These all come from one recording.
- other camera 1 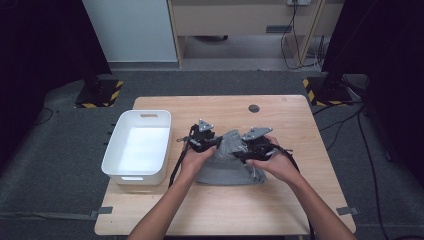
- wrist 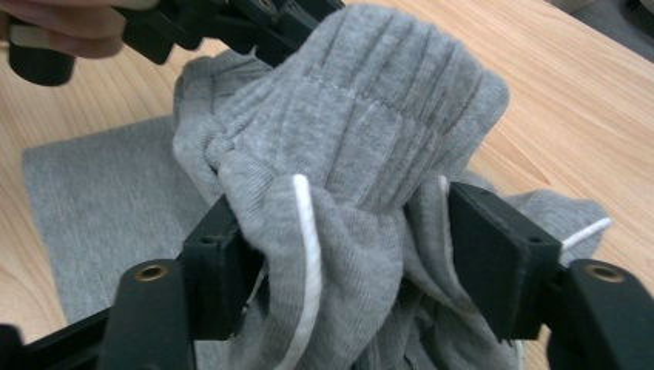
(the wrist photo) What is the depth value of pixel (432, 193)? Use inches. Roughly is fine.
approximately 4 inches
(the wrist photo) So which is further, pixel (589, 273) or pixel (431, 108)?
pixel (431, 108)
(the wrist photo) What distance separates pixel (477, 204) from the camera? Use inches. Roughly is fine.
approximately 3 inches
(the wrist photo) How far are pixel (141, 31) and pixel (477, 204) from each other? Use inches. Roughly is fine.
approximately 5 inches
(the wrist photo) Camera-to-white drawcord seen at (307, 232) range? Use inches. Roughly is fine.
approximately 3 inches
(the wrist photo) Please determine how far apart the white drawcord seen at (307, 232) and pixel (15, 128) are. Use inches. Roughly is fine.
approximately 9 inches
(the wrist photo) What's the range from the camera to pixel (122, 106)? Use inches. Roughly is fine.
approximately 9 inches
